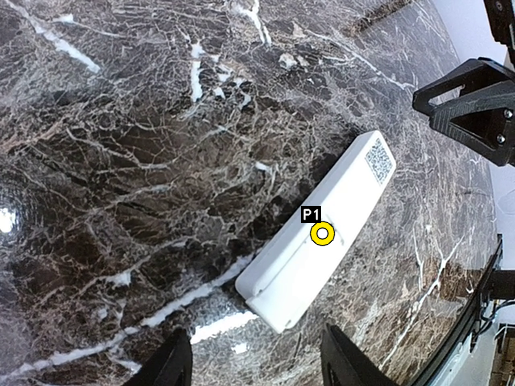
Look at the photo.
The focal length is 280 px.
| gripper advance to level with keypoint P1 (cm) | 6.1 |
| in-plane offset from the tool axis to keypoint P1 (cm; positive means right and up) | [3.6, 0.9] |
